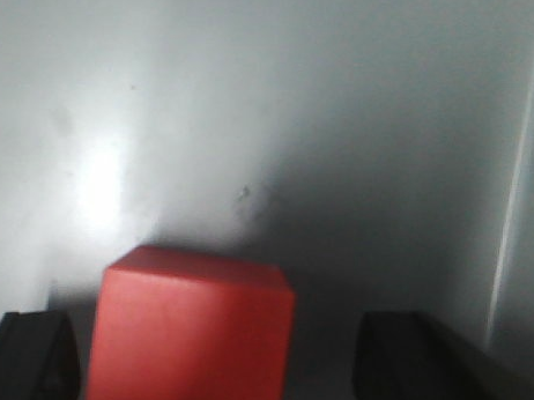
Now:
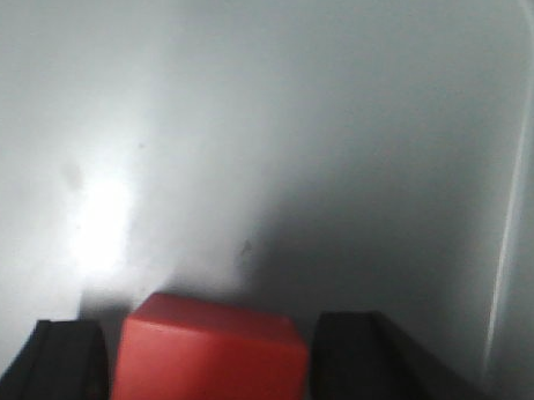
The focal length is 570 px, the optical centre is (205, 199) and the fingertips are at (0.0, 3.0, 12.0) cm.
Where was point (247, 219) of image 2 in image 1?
[246, 164]
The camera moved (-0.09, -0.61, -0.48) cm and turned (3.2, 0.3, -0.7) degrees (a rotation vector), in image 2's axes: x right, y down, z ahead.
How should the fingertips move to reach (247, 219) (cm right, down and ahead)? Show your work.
Same point in image 1: (246, 164)
Lens distortion: small
Corrected for the turn = (246, 164) rotated by (-3.2, -0.3, 0.7) degrees = (243, 196)
Parallax in y = 196 - 219 = -23 px
Pixels from centre = 196 - 199 = -3 px
Depth = (focal length · move down - pixels from centre · move ahead) / parallax = (570 · (-0.61) - (-3) · (-0.48)) / (-23) = (-347.7 - 1.44) / (-23) = -349.14 / (-23) = 15.2 cm
Right of the camera = (x - centre x) · depth / focal length = (247 - 205) · 15.2 / 570 = 1.1 cm
Down from the camera = (y - centre y) · depth / focal length = (219 - 199) · 15.2 / 570 = 0.5 cm
Offset = (right, down, depth) - fingertips = (1.1, 0.5, 15.2) - (0.0, 3.0, 12.0) = (1.1, -2.5, 3.2) cm
Between the fingers? no
